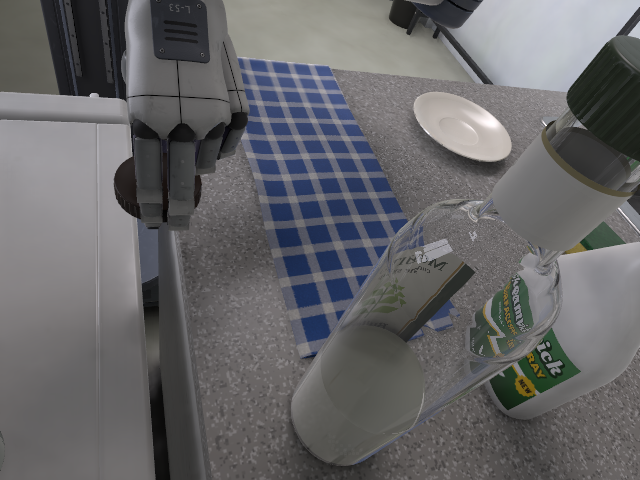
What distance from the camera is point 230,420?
0.316 metres

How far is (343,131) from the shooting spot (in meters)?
0.575

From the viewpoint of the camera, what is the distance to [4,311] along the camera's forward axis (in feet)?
1.234

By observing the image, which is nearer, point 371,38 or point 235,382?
point 235,382

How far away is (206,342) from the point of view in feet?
1.138

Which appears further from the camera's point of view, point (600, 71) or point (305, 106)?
point (305, 106)

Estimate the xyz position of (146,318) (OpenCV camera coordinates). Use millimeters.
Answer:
(-519, 235, 1286)

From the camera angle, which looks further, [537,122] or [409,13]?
[409,13]

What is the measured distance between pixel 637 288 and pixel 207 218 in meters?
0.353

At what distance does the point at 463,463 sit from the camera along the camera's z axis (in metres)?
0.344

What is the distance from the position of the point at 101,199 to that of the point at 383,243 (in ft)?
1.032

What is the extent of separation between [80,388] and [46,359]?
0.040m

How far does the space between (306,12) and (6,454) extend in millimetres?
3059

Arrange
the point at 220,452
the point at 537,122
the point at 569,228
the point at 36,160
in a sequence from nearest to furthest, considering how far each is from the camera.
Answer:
the point at 569,228, the point at 220,452, the point at 36,160, the point at 537,122

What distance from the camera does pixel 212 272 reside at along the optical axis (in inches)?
15.28

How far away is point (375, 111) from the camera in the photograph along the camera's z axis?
0.631 meters

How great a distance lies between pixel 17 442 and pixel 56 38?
31.35 inches

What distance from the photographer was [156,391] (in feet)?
3.837

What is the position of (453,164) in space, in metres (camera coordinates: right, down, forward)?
(0.187, -0.106, 0.602)

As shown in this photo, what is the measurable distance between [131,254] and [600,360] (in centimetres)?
42.1

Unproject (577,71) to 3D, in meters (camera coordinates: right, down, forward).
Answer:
(1.356, -0.887, 2.266)

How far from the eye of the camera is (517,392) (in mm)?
355

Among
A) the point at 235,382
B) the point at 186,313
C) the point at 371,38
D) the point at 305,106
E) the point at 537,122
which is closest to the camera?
the point at 235,382
